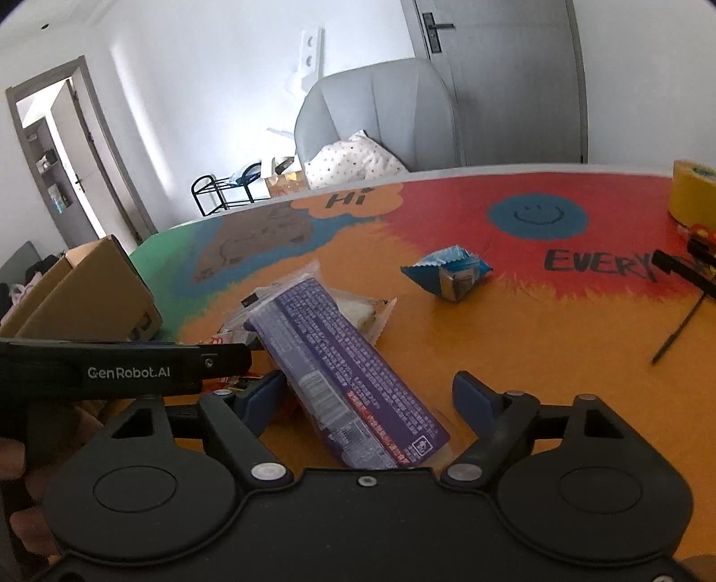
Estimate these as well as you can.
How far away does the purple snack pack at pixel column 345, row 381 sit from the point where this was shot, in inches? 5.3 in
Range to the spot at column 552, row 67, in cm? 123.1 cm
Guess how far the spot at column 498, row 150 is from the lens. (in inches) 65.1 in
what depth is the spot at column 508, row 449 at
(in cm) 6.3 cm
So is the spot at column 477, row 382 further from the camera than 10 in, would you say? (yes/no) no
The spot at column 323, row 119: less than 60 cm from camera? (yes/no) no
